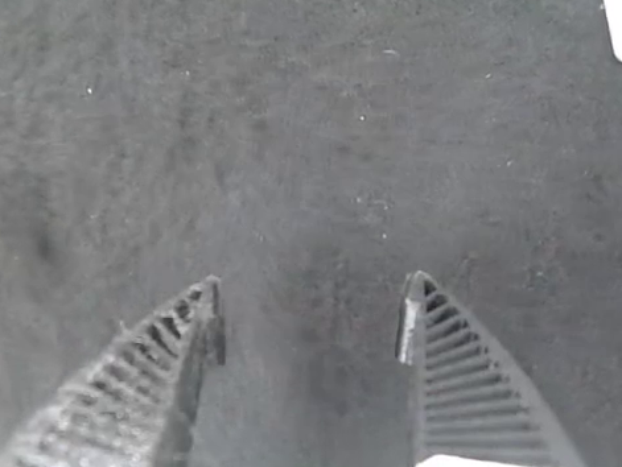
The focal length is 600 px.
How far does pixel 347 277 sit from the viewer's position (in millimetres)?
151

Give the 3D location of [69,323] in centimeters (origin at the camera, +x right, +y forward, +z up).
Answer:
(-6.2, 15.2, -2.3)

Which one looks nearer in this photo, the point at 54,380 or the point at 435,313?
the point at 435,313

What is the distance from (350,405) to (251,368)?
0.026m

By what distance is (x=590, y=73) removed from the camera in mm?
157

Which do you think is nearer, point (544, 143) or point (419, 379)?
point (419, 379)

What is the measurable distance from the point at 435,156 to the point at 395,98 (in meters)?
0.018

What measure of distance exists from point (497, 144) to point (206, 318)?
0.287 feet

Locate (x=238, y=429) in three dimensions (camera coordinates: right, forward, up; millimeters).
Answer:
(-18, 148, -48)

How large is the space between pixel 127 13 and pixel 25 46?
30 mm

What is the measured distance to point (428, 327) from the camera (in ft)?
0.374

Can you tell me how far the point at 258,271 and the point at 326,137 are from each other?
0.128 ft

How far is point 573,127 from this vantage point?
15.5cm

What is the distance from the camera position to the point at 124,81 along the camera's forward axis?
15.9cm

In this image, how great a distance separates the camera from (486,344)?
106 millimetres

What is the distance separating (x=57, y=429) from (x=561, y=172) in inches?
5.05

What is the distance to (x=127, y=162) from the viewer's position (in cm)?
15.6

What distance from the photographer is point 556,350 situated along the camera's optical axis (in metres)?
0.148

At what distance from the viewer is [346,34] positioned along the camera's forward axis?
0.523 feet

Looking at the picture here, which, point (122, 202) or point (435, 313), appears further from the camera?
point (122, 202)

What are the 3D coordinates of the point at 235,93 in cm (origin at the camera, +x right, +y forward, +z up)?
(-2.0, 15.8, 3.7)
